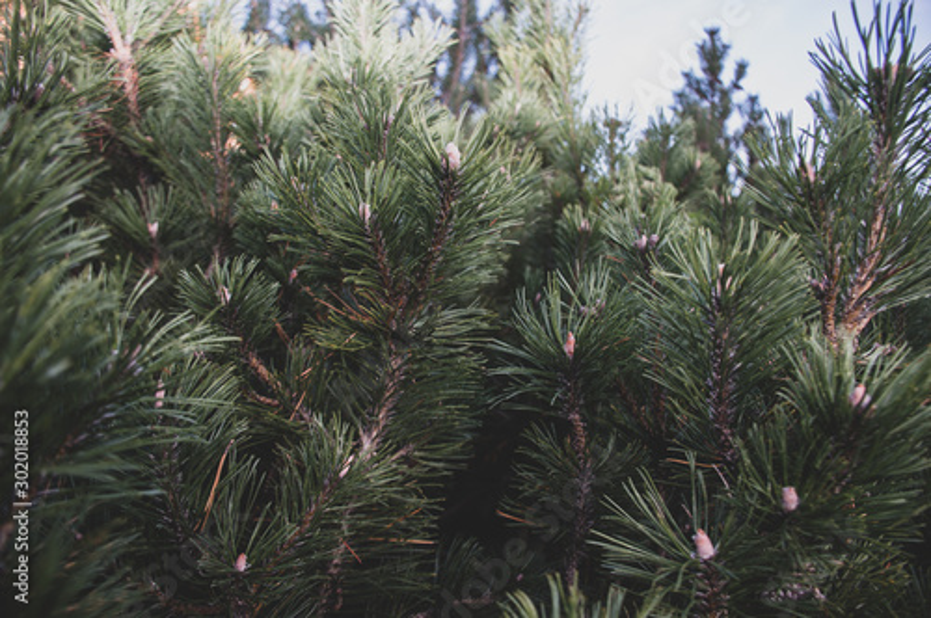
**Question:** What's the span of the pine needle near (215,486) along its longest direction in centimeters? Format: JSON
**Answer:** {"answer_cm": 5.0}

